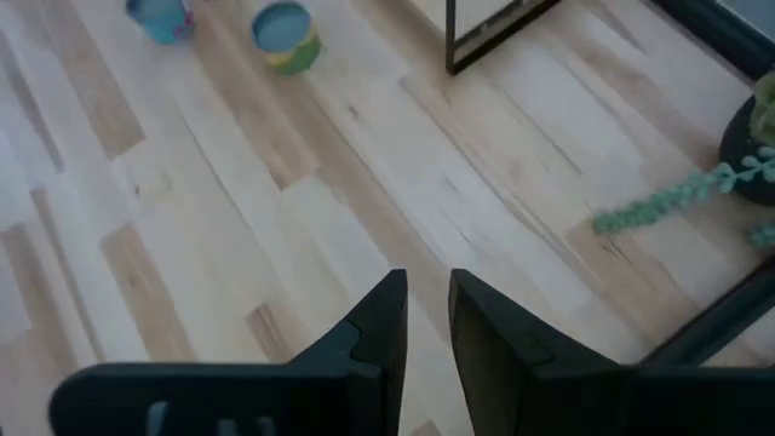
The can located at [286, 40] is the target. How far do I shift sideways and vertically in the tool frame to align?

11.9 centimeters to the left; 9.0 centimeters up

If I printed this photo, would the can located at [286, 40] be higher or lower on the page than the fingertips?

higher

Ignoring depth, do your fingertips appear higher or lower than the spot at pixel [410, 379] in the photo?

higher

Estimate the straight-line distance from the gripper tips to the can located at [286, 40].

36.6 centimeters

